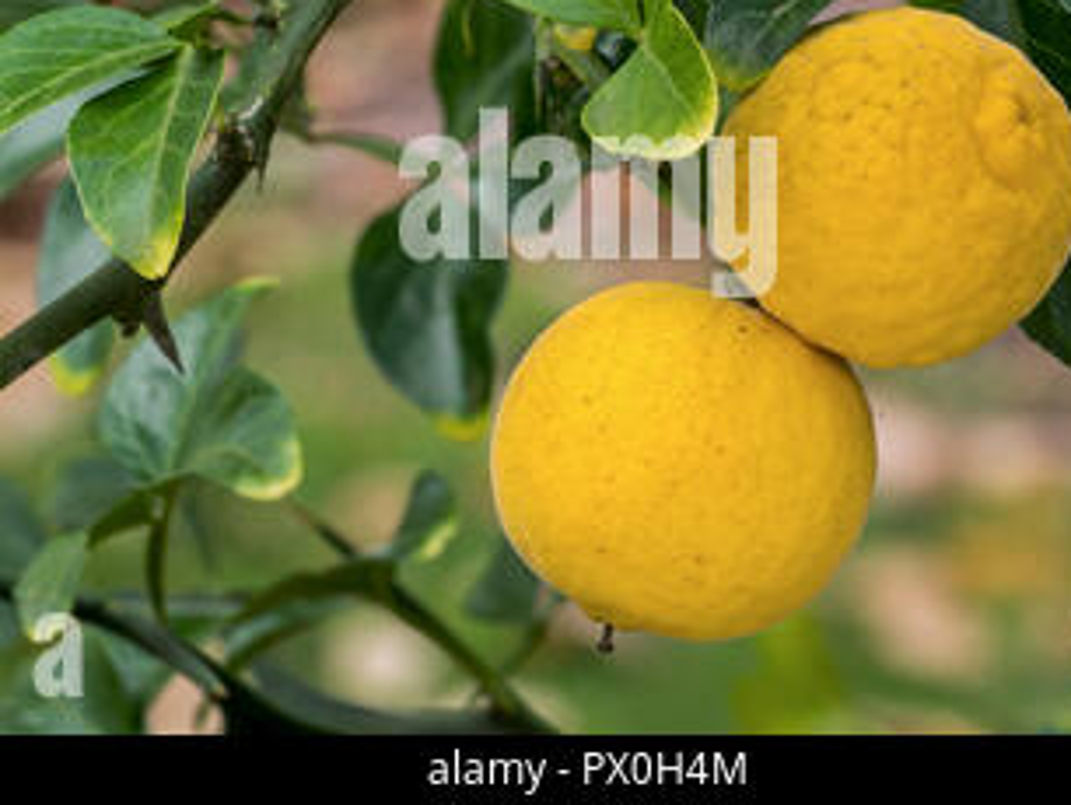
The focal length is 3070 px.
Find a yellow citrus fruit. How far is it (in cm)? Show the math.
Pixel: (680, 463)
Endpoints: (498, 414), (866, 512)
Span in the image = sqrt((866 - 498)**2 + (512 - 414)**2) = 381 px
True span ~ 4.1 cm
Distance = focal length * true span / span in the image = 3070 * 4.1 / 381 = 33.0 cm
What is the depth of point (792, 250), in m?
0.326
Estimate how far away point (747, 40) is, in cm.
32.6
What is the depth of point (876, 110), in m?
0.323
